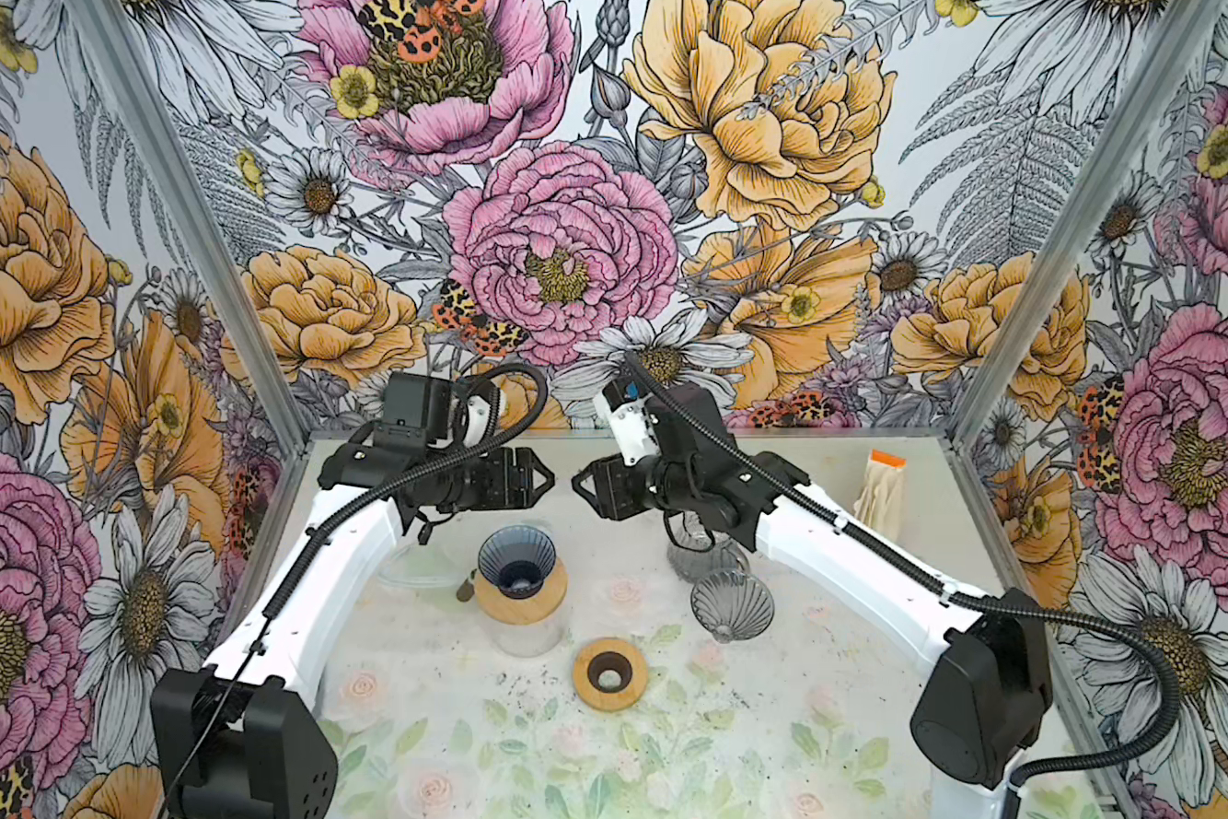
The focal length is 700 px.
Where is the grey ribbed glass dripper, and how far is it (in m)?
(733, 605), 0.976 m
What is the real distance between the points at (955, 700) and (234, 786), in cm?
49.0
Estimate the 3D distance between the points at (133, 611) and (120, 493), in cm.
14.4
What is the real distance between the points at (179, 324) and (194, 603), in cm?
38.2
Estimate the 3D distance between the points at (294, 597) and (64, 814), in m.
0.497
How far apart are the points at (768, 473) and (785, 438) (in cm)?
73.8
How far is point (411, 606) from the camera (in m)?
1.025
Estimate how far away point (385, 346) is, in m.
1.142
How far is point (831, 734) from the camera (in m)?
0.898
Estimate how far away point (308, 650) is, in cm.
47.6
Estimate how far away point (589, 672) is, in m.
0.928
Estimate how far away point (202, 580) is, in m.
0.995
